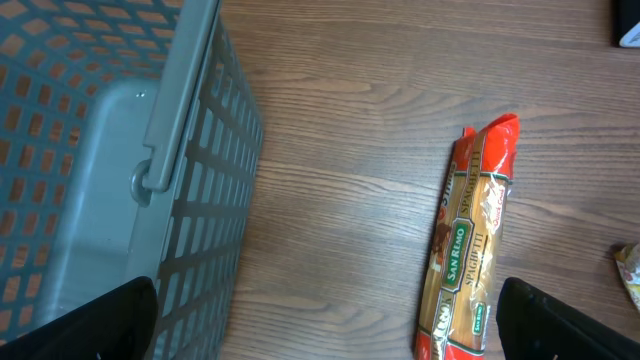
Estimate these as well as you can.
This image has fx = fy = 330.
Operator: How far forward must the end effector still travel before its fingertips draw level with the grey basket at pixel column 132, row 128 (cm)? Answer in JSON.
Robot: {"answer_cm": 35.9}
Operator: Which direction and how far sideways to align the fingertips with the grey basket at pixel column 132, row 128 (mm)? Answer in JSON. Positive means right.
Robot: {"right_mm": -261}
